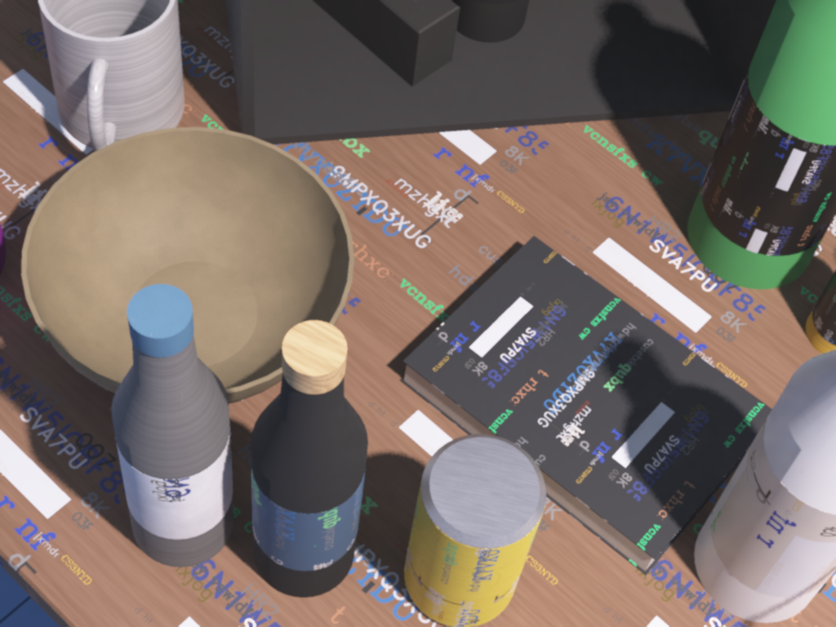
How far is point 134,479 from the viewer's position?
2.588 feet

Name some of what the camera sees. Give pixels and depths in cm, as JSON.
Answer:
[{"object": "mug", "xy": [114, 66], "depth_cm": 95.5}, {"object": "book", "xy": [589, 400], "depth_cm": 92.6}]

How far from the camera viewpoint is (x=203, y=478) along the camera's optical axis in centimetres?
78.5

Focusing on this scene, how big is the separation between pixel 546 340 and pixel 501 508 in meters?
0.196

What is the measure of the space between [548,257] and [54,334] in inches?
12.57

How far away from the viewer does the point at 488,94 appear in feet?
3.529

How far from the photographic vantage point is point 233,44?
3.426ft

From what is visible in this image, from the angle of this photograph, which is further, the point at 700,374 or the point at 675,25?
the point at 675,25

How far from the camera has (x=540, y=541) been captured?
0.899 metres

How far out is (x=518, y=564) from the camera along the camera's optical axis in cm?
80.7

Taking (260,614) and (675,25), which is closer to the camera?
(260,614)

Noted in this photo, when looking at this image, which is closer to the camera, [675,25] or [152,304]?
[152,304]

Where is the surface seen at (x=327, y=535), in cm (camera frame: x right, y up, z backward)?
(-4.8, -11.8, -79.9)

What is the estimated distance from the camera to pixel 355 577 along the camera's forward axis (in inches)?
34.52

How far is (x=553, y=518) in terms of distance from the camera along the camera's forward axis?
90.8cm

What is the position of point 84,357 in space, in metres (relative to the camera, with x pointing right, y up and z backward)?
(-0.202, -0.027, -0.906)

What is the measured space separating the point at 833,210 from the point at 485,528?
34.6 centimetres

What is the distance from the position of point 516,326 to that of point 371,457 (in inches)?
4.94
